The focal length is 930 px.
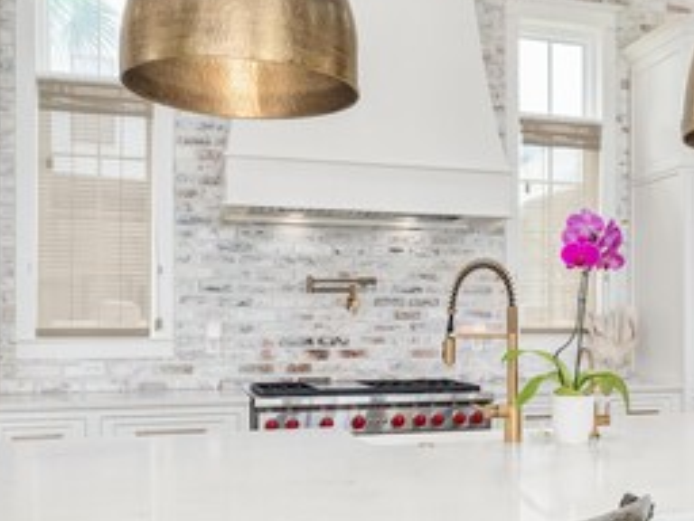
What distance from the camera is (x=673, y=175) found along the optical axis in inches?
197

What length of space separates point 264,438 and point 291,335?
234cm

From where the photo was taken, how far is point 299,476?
1.97 metres

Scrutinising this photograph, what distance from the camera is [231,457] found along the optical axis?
2.26 meters

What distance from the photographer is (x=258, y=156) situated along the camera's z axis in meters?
4.43

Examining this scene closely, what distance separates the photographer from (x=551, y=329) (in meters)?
5.29

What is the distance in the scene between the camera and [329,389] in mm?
4305

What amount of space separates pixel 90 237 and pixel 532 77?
2613 mm

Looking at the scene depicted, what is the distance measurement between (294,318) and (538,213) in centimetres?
157

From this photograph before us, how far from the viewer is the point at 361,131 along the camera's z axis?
454cm

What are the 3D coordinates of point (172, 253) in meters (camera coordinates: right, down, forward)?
(-0.86, -0.02, 4.89)

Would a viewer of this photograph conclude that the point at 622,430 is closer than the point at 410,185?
Yes

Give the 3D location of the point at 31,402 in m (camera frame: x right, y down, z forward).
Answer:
(-1.35, 0.63, 4.24)

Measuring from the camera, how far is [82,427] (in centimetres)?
420

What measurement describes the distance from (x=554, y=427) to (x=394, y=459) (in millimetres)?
532

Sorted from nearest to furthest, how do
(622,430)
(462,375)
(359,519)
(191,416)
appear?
(359,519) < (622,430) < (191,416) < (462,375)

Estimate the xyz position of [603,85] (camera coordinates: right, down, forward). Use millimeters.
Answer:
(1545, -1047, 5487)

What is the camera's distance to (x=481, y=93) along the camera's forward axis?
478cm

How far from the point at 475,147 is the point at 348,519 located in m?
3.33

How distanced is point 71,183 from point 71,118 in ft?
1.06

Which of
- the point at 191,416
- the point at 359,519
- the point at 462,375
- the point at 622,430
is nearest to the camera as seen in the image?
the point at 359,519

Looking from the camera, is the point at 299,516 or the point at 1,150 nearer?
the point at 299,516
